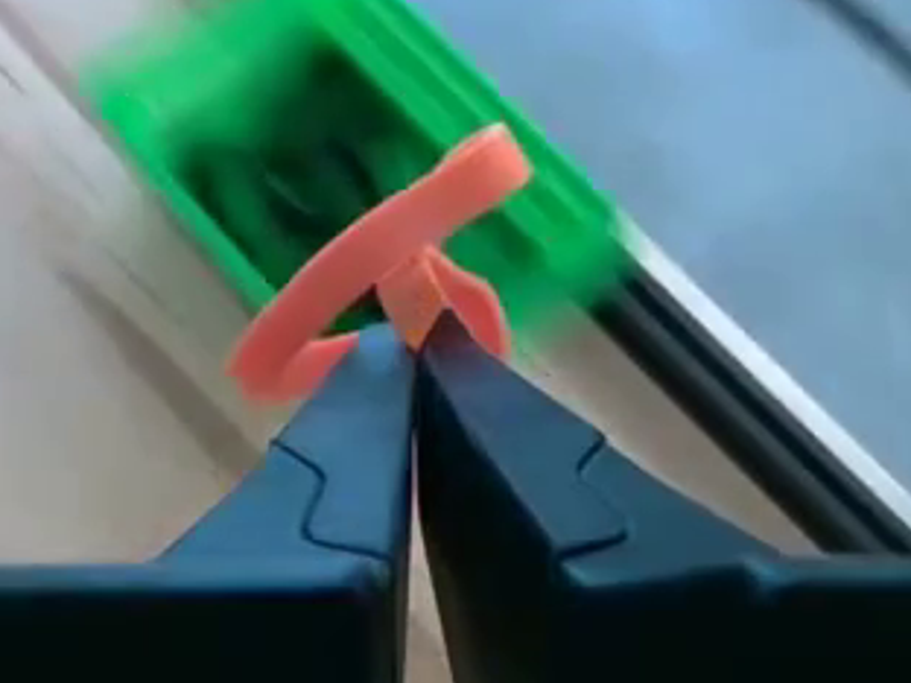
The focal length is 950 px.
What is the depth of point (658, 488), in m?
0.07
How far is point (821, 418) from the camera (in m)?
0.34
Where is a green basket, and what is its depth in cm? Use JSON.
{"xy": [284, 103], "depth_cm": 35.8}
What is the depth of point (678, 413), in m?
0.35
